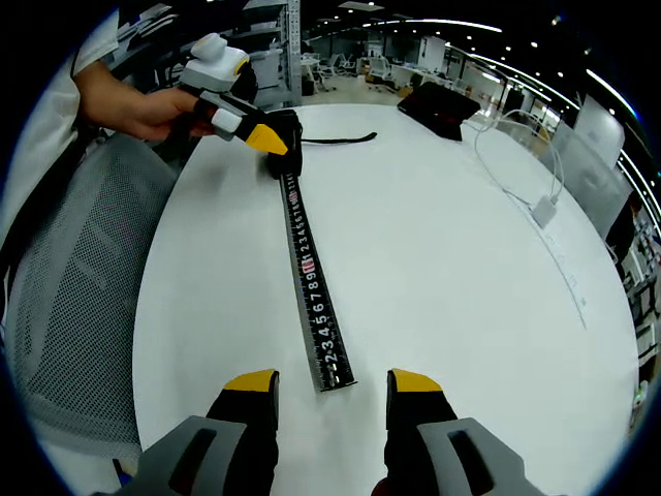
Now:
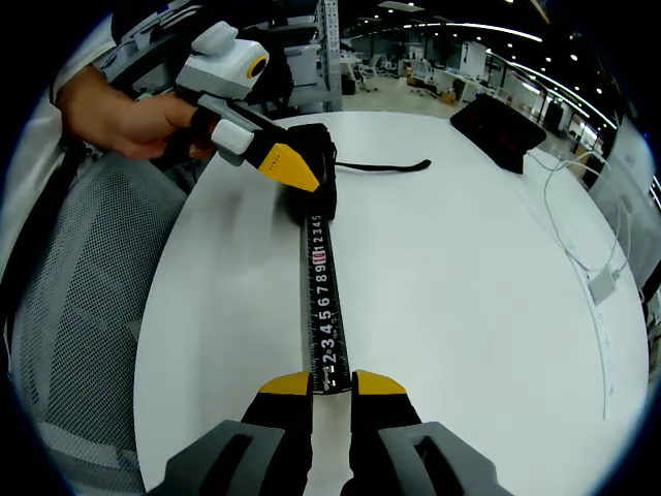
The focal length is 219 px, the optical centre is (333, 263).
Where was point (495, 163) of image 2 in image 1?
[436, 134]
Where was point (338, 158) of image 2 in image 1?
[303, 135]
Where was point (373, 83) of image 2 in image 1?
[331, 82]
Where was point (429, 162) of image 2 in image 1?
[375, 134]
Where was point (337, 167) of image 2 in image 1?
[302, 142]
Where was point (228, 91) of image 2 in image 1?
[221, 88]
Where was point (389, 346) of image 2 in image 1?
[352, 242]
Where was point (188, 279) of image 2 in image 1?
[188, 226]
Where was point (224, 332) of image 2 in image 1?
[223, 251]
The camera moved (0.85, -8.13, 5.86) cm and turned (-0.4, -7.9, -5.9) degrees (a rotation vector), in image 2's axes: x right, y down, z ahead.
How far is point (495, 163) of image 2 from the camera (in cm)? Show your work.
Same point in image 1: (436, 134)
Lens distortion: too large to triangulate
Estimated depth ≈ 30.5 cm
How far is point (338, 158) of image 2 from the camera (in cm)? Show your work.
Same point in image 1: (303, 135)
Lens distortion: too large to triangulate
Estimated depth ≈ 29.3 cm
